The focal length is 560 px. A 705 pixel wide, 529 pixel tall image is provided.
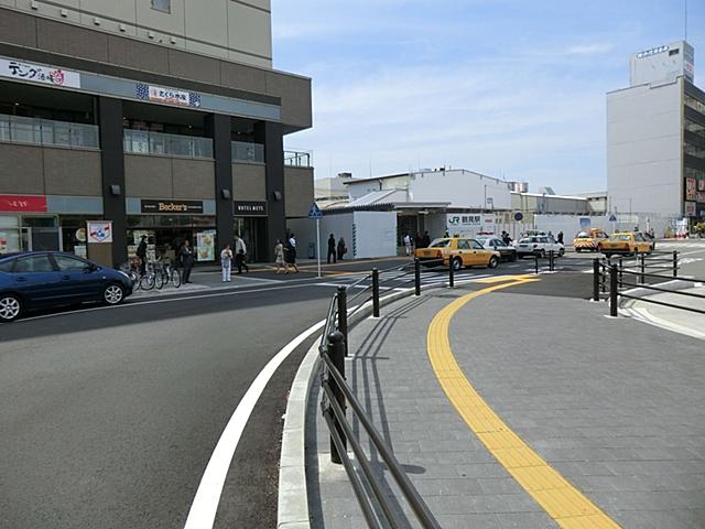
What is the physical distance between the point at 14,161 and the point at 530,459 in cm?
2474

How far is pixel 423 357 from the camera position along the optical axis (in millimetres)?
7605

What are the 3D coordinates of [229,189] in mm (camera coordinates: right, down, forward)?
(-6623, -4069, 30359)

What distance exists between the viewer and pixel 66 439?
495cm

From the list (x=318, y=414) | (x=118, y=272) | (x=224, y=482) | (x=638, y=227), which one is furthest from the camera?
(x=638, y=227)

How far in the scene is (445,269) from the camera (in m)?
25.4

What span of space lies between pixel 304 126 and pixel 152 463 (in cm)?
3221

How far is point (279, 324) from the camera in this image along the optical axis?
11.3 meters

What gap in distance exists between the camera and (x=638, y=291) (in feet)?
53.3

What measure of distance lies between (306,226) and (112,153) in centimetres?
1511

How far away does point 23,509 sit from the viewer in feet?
12.0

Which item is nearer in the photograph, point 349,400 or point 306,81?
point 349,400

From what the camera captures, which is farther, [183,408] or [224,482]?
[183,408]

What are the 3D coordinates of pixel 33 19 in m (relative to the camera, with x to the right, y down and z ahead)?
(-13.61, -10.46, 24.03)

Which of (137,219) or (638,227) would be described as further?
(638,227)

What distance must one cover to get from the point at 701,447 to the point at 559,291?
12.2 meters

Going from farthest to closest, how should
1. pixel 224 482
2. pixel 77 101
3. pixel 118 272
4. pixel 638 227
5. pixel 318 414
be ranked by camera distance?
pixel 638 227 > pixel 77 101 > pixel 118 272 > pixel 318 414 > pixel 224 482

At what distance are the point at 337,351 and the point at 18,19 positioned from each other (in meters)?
26.4

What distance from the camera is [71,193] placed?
80.5 feet

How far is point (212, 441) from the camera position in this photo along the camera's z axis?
486 centimetres

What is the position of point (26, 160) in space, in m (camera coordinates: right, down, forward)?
(-13.47, -4.31, 23.30)

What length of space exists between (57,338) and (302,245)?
29.3m

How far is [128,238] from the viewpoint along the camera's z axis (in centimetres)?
2705
